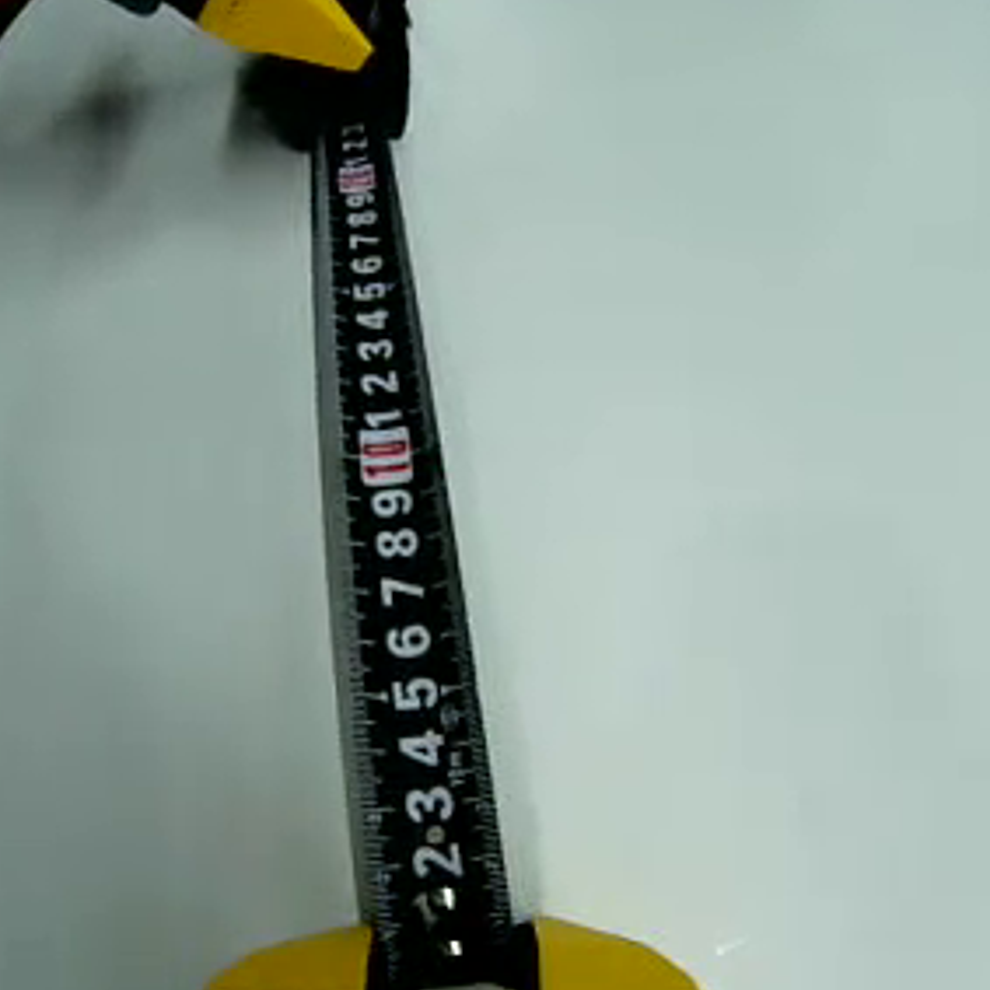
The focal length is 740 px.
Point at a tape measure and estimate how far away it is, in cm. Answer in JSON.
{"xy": [421, 788], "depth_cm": 11.3}
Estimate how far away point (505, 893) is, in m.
0.11
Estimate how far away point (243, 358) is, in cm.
17.0
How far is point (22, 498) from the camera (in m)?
0.16
